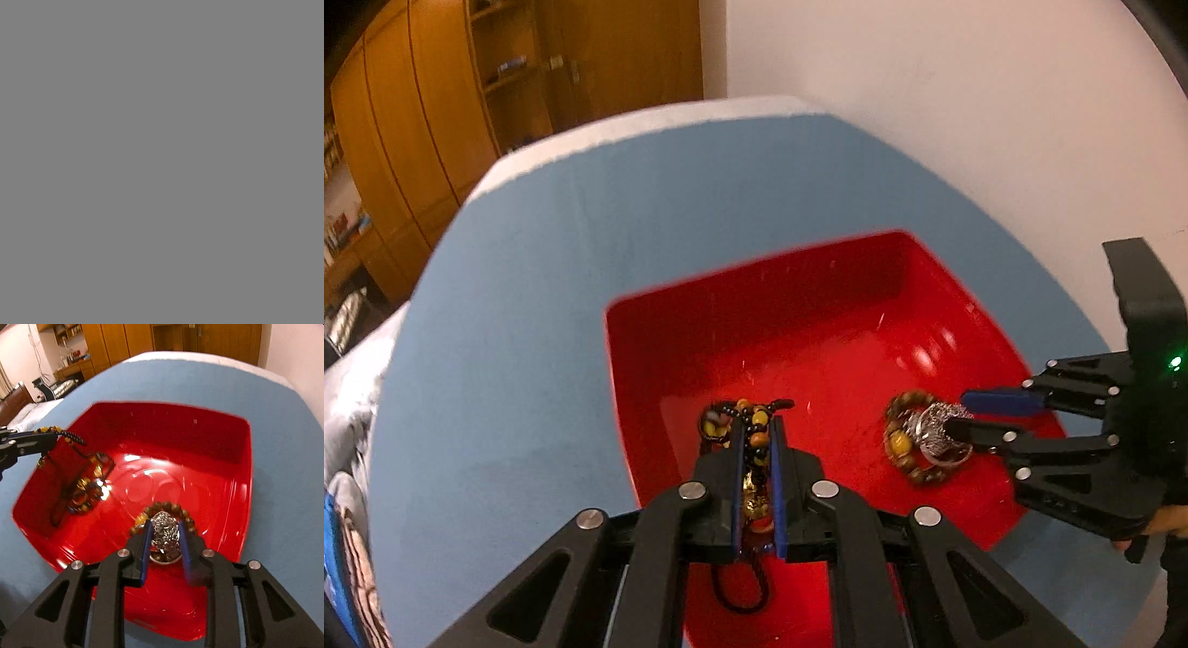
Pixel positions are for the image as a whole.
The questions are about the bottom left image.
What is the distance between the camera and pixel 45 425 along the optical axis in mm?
363

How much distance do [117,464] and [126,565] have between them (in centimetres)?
18.0

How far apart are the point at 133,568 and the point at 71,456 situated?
207mm

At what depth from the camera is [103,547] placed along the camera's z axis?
6.46 inches

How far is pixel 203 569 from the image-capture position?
0.068m

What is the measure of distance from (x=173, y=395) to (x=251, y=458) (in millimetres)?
286

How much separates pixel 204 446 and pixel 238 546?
16.7cm

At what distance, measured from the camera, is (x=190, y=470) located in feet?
0.687

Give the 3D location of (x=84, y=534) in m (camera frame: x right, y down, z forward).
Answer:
(-0.102, 0.064, 0.174)

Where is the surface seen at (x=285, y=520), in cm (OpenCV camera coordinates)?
(16.9, 4.7, 15.5)

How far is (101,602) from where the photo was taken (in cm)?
4.3

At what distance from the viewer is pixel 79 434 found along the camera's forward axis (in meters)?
0.212

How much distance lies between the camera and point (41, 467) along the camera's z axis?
16.3 centimetres

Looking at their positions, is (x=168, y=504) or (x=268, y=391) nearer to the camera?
(x=168, y=504)

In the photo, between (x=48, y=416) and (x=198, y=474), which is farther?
(x=48, y=416)

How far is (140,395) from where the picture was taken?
1.142 feet

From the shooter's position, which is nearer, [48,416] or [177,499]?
[177,499]
